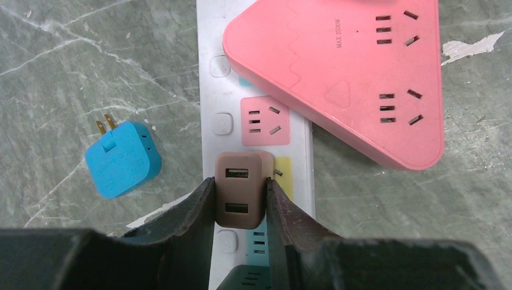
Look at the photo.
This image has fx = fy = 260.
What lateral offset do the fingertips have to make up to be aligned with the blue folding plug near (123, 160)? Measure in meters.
left 0.111 meters
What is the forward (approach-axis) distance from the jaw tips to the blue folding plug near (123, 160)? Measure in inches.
2.1 inches
